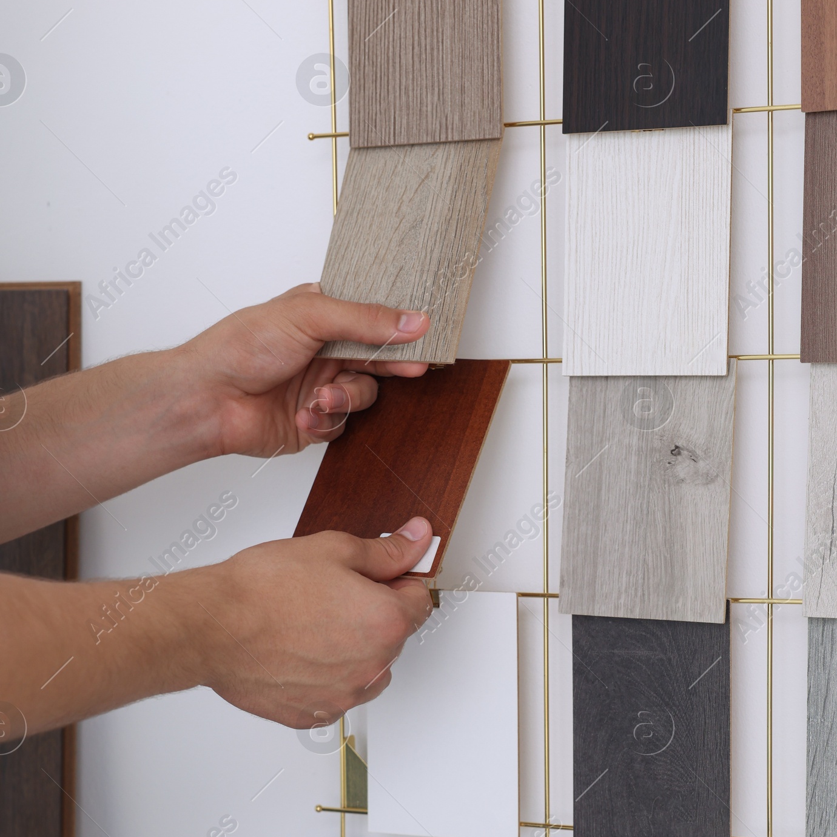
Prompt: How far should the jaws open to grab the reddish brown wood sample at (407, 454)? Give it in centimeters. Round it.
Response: About 8cm.

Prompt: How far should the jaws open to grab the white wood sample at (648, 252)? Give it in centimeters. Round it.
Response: About 10cm.

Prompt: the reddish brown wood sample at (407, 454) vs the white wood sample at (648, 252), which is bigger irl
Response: The reddish brown wood sample.

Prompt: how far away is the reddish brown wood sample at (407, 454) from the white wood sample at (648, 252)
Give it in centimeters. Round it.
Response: About 19cm.

